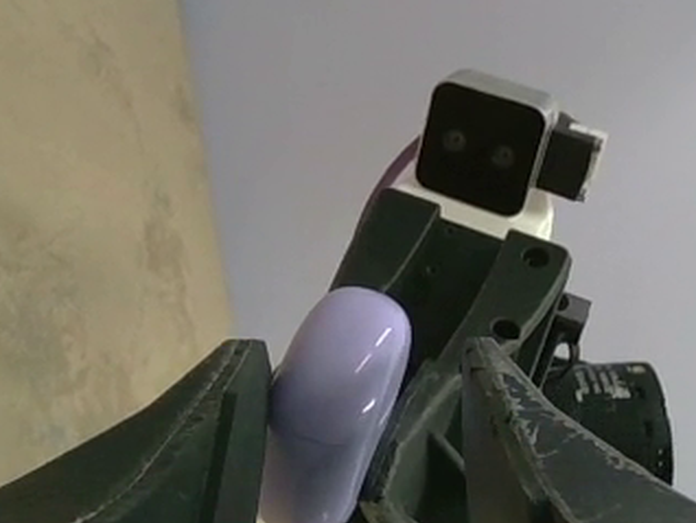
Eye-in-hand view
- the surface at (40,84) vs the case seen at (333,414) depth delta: 330 mm
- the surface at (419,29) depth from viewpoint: 819 mm
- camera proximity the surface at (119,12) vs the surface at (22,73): the surface at (22,73)
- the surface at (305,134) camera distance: 815 mm
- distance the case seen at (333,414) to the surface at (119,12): 563 mm
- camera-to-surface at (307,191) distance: 804 mm
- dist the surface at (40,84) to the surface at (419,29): 435 mm
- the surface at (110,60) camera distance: 603 mm
